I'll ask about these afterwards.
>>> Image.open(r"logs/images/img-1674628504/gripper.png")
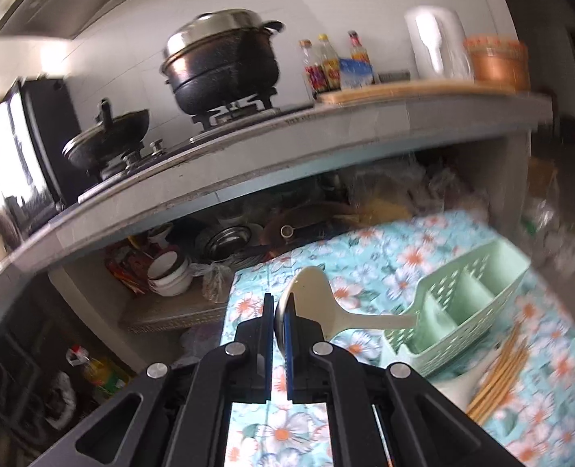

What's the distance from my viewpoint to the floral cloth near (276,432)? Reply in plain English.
The floral cloth near (276,432) lies at roughly 223 mm from the camera.
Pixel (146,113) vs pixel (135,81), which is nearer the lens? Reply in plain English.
Measured from the camera, the closer of pixel (146,113) and pixel (135,81) is pixel (146,113).
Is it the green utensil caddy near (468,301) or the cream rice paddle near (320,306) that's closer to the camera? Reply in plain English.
Of the green utensil caddy near (468,301) and the cream rice paddle near (320,306), the lower depth value goes to the cream rice paddle.
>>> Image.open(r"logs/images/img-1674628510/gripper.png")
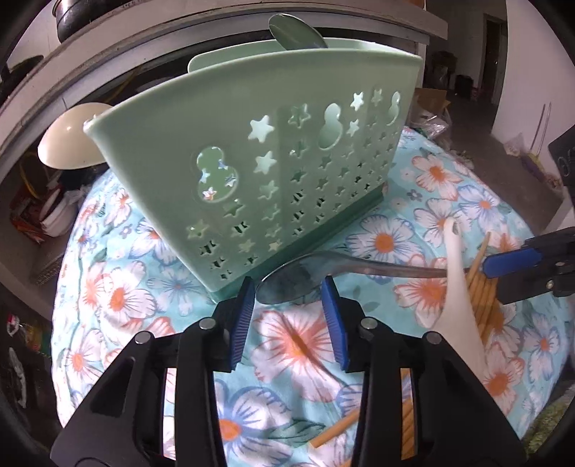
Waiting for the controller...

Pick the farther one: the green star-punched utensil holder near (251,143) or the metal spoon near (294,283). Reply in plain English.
Given the green star-punched utensil holder near (251,143) and the metal spoon near (294,283), the farther one from the lens is the metal spoon.
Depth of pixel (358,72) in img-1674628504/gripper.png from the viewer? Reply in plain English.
The image puts pixel (358,72) in img-1674628504/gripper.png at a depth of 712 mm.
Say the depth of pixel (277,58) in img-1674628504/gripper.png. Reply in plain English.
The camera sees pixel (277,58) in img-1674628504/gripper.png at a depth of 759 mm.
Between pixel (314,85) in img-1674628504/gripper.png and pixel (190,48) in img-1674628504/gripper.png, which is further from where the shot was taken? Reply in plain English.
As for pixel (190,48) in img-1674628504/gripper.png and pixel (314,85) in img-1674628504/gripper.png, the farther away is pixel (314,85) in img-1674628504/gripper.png.
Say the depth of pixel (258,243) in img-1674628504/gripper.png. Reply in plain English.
From where the picture was taken, pixel (258,243) in img-1674628504/gripper.png is about 736 mm away.
